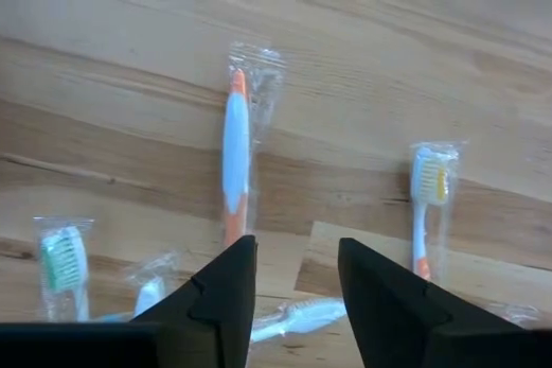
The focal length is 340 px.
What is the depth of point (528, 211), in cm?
21.6
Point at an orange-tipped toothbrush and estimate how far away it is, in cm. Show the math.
Pixel: (236, 122)
Edge pixels: (223, 158), (249, 158)
Size in the image = 249 - 223 = 26 px
Physical size: about 1.4 cm
Depth = focal length * physical size / size in the image = 340 * 1.4 / 26 = 18.3 cm
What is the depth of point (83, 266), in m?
0.183
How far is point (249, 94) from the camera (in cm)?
17.8
